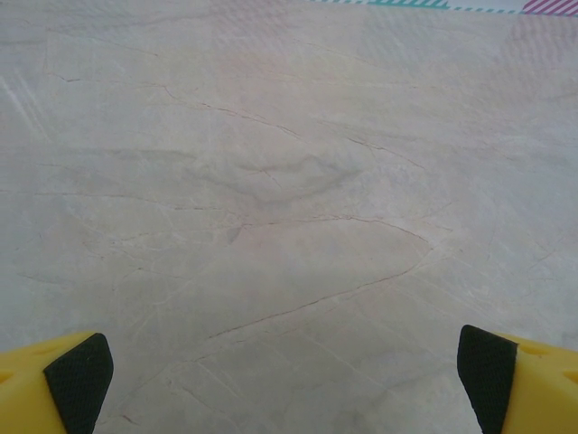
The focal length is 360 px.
* **estimated 3D distance, the surface at 340,368 to the surface at 396,13 (mm):** 354
* **closest to lens, the surface at 510,40 or the surface at 567,208:** surface at 567,208
* **viewer distance to the surface at 177,398 (mm):** 134
* **camera range to the surface at 498,42 (mm):** 330
* **farther target (the surface at 211,67, the surface at 340,368):** surface at 211,67
